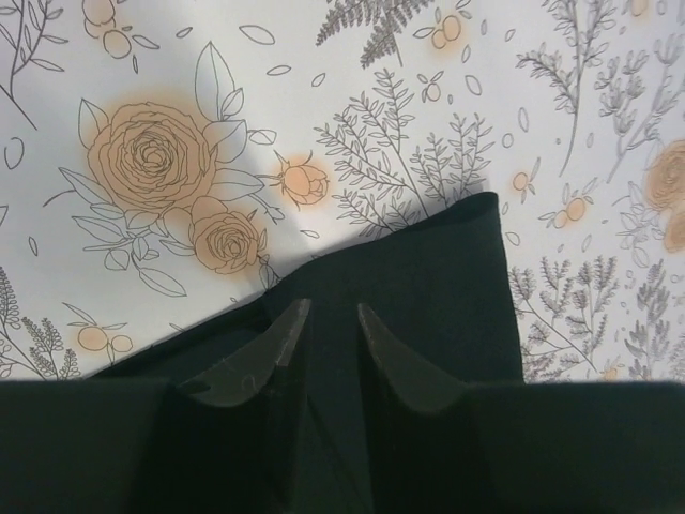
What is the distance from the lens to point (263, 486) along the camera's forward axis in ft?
0.216

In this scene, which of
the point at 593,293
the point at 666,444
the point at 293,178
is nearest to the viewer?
the point at 666,444

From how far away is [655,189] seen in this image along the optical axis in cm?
23.0

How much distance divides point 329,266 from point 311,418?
0.077 meters

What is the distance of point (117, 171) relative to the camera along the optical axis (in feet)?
0.487

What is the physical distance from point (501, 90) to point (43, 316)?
20.9 centimetres

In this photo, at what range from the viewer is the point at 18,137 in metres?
0.136

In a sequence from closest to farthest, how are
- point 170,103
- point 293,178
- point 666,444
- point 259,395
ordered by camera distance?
1. point 666,444
2. point 259,395
3. point 170,103
4. point 293,178

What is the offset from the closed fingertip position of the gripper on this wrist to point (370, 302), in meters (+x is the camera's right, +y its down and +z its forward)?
(0.018, 0.001, 0.045)

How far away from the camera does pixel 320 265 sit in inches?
7.26

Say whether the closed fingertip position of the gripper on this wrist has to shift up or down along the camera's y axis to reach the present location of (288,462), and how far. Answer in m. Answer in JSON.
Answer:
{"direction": "down", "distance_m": 0.023}

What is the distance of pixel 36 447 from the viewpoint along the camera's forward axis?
30 mm

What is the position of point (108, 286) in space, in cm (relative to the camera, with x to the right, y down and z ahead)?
(-8.8, 1.0, 16.3)

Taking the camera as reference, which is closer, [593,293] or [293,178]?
[293,178]

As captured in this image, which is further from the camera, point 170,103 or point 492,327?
point 492,327

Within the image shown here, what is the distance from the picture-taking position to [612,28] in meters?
0.185

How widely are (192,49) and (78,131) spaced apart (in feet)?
0.155

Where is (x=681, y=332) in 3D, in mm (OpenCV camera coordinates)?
(243, 50, 290)

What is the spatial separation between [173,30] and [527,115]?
0.150 meters

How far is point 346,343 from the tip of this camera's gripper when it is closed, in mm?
51

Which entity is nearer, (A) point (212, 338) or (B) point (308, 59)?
(B) point (308, 59)

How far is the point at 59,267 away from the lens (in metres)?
0.155

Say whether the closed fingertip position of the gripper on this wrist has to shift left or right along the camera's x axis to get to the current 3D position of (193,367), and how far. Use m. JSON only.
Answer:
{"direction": "left", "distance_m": 0.058}

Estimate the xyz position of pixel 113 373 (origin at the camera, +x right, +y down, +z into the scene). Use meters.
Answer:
(-0.093, 0.047, 0.176)

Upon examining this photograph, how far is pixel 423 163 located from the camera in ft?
0.599

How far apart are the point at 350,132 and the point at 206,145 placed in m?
0.056
